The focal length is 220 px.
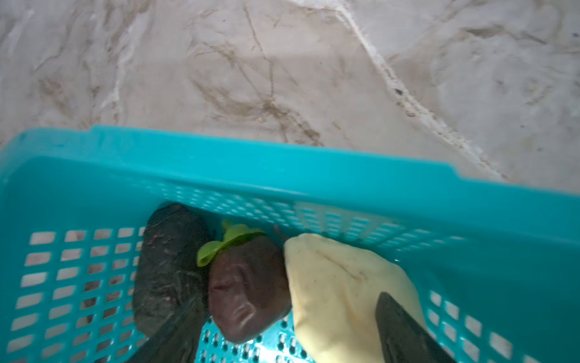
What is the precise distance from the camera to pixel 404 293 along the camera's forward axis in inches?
4.16

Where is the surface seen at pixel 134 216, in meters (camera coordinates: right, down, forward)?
(-0.112, 0.023, 0.154)

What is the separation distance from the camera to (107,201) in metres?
0.136

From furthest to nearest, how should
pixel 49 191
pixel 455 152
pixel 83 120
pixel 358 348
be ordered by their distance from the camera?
pixel 83 120 → pixel 455 152 → pixel 49 191 → pixel 358 348

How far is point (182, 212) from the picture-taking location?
0.154 meters

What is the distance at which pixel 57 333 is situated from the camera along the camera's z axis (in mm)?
127

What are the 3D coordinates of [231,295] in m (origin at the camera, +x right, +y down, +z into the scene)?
(-0.032, 0.057, 0.115)

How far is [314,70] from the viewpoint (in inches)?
7.17

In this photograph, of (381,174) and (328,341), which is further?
(328,341)

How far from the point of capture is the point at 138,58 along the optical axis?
0.229 metres

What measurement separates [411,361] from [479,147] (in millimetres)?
144

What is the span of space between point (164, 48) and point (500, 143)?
0.994ft

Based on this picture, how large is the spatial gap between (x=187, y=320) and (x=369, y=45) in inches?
8.05

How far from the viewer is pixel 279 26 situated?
7.63 inches

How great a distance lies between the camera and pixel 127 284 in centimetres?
15.9

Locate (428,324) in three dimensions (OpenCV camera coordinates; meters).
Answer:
(0.084, 0.082, 0.131)

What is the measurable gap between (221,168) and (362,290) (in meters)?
0.085

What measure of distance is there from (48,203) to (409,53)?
0.828ft

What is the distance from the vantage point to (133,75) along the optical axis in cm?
22.9

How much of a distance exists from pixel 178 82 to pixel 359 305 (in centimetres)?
23.6

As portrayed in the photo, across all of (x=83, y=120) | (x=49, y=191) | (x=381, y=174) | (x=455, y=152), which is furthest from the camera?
(x=83, y=120)

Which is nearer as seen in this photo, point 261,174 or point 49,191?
point 261,174

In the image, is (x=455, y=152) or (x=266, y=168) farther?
(x=455, y=152)
